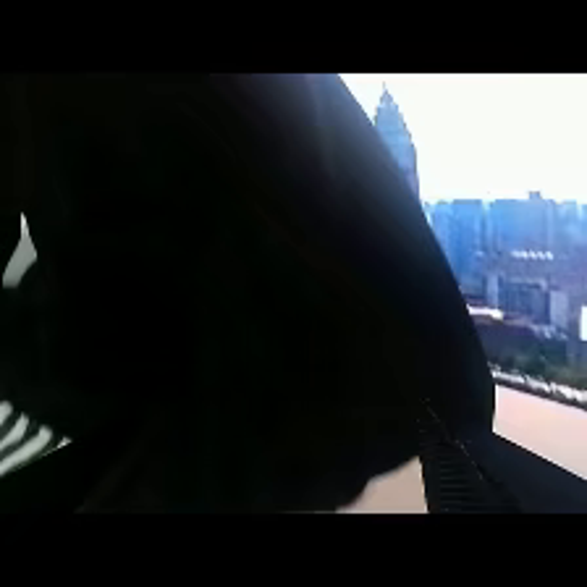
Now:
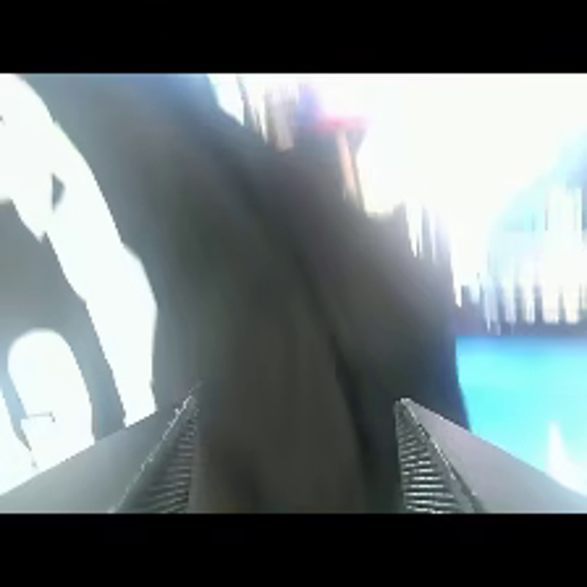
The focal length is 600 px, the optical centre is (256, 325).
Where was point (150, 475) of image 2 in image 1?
on the gripper
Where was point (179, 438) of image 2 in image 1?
on the gripper
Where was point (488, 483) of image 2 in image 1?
on the gripper
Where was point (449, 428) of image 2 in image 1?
on the gripper
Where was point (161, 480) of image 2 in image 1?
on the gripper
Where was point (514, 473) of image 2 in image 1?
on the gripper
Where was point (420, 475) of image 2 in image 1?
on the gripper
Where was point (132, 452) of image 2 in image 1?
on the gripper
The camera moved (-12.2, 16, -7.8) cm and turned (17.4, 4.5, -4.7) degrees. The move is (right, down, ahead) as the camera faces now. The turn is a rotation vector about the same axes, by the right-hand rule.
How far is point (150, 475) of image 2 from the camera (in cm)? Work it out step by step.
Match in image 1: it moves with the camera, so can't triangulate
Depth: about 12.9 cm
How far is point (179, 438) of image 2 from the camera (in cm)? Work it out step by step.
Match in image 1: it moves with the camera, so can't triangulate
Depth: about 15.0 cm
